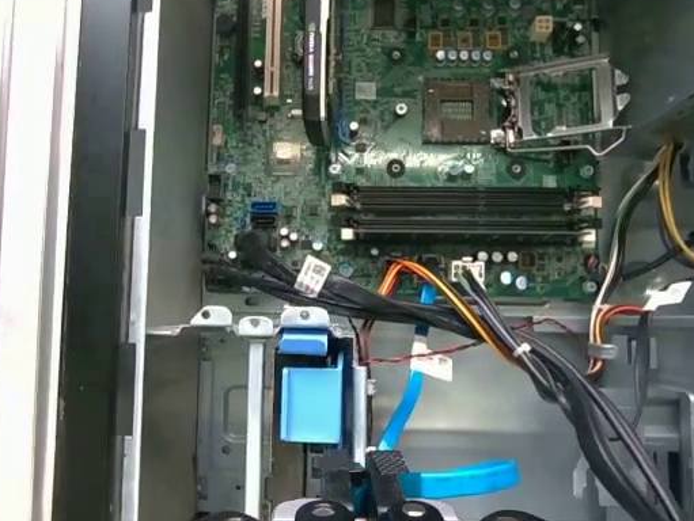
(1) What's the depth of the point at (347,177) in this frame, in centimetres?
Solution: It's 34.3 centimetres away.
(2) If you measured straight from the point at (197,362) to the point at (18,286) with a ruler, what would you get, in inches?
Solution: Approximately 5.5 inches.
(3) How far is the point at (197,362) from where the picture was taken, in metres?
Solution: The depth is 0.338 metres.
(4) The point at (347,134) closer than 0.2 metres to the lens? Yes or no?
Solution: No.
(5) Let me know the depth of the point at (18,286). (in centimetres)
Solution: It's about 35.7 centimetres away.
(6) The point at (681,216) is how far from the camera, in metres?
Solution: Roughly 0.348 metres from the viewpoint.
